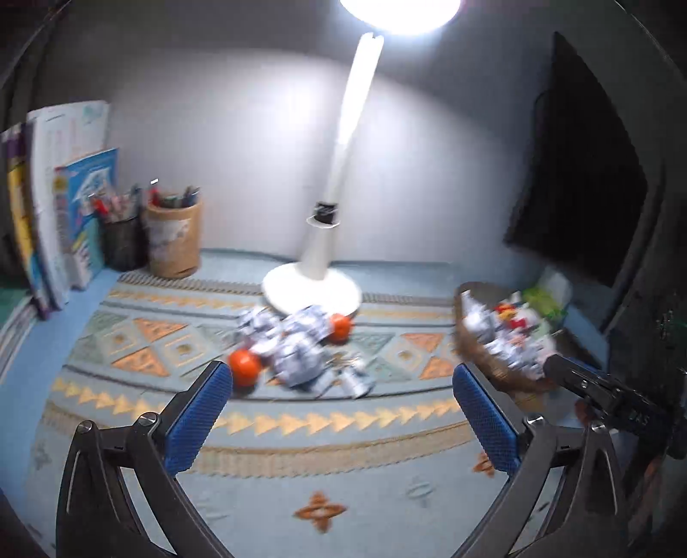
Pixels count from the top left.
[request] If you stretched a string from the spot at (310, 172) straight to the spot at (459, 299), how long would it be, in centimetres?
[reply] ~32.8 centimetres.
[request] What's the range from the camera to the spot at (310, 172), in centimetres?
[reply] ~42.2 centimetres.
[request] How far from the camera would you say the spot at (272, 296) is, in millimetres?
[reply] ~383 millimetres.
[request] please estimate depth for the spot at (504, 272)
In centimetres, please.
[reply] ~63.7 centimetres.
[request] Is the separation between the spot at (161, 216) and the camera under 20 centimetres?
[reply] No.
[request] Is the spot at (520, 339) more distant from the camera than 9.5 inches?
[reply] Yes.
